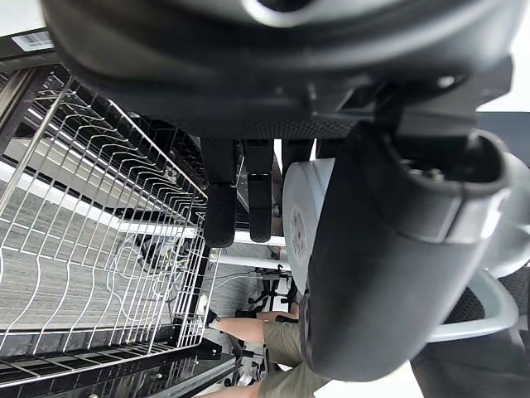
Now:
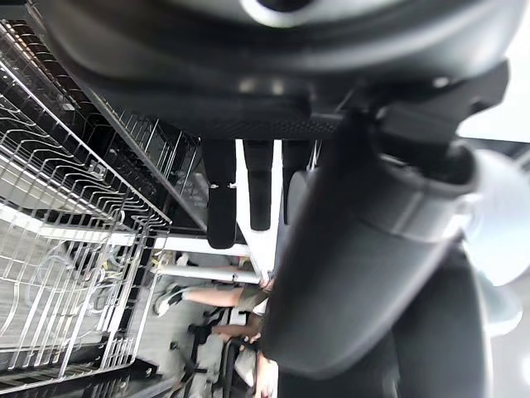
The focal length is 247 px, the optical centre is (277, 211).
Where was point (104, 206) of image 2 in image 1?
[174, 204]
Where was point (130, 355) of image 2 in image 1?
[198, 336]
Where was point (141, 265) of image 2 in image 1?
[204, 256]
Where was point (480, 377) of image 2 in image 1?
out of view
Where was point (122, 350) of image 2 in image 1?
[192, 331]
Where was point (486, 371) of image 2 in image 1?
out of view
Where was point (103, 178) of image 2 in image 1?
[174, 180]
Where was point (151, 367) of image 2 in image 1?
[216, 347]
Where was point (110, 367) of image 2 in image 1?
[183, 346]
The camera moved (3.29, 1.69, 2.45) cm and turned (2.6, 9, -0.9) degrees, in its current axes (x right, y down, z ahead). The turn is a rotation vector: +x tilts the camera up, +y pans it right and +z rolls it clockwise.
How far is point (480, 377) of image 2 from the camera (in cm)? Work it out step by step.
In image 1: out of view, so can't triangulate
Estimated depth ≈ 6.1 cm
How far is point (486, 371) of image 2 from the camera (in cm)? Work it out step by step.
In image 1: out of view, so can't triangulate
Estimated depth ≈ 6.0 cm
